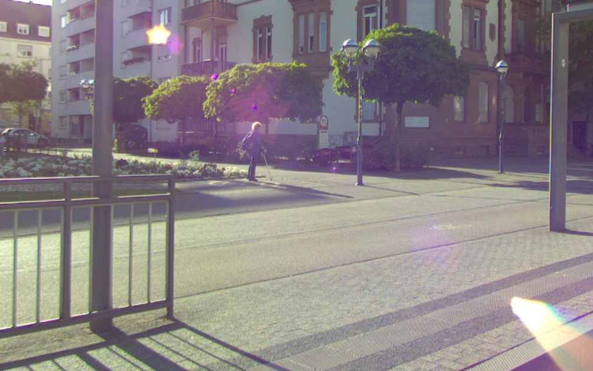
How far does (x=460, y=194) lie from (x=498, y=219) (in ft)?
15.5

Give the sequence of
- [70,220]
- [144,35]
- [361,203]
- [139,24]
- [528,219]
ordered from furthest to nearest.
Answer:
[139,24] → [144,35] → [361,203] → [70,220] → [528,219]

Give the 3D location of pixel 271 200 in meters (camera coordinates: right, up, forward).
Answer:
(-0.52, -0.29, 12.49)

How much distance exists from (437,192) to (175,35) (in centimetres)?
3658

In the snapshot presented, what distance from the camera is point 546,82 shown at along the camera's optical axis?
1430 inches

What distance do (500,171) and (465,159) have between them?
6.57 meters

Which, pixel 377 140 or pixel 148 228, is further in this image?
pixel 377 140

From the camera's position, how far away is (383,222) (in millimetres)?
8933

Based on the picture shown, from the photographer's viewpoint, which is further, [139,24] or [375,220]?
[139,24]

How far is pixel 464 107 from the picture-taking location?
31.1 m

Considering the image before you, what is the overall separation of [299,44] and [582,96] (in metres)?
16.3

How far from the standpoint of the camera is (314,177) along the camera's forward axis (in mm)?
17292

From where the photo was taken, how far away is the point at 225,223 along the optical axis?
30.0 ft

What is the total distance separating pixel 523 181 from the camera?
17239 millimetres

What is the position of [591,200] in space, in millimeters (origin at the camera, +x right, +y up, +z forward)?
(5678, -274, 11435)

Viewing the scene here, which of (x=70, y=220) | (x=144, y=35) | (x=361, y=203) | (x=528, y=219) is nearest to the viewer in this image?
(x=528, y=219)

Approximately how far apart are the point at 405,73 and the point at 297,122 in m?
16.6

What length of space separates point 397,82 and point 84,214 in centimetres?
1300

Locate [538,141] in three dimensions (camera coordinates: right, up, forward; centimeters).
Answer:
(1319, 229, 3209)

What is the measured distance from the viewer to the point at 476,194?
43.6 ft

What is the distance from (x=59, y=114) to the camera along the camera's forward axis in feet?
220

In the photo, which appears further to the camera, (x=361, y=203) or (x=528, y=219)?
(x=361, y=203)

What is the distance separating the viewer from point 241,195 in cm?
1306
